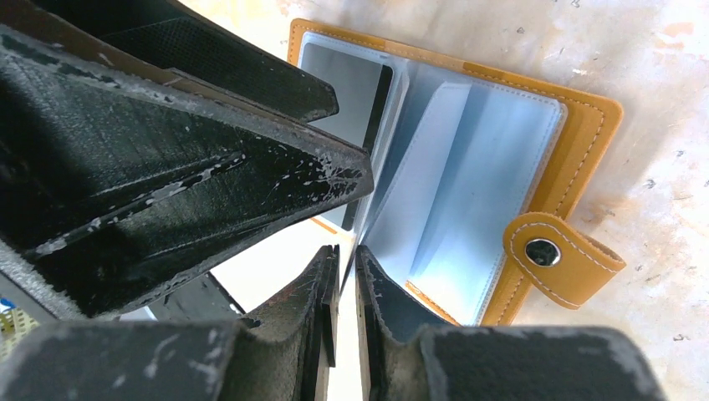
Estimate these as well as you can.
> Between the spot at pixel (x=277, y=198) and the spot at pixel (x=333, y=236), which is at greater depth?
The spot at pixel (x=333, y=236).
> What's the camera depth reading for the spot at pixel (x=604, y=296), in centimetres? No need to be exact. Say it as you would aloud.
Fourteen centimetres.
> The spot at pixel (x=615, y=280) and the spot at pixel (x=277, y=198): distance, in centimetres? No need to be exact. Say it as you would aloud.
Thirteen centimetres.
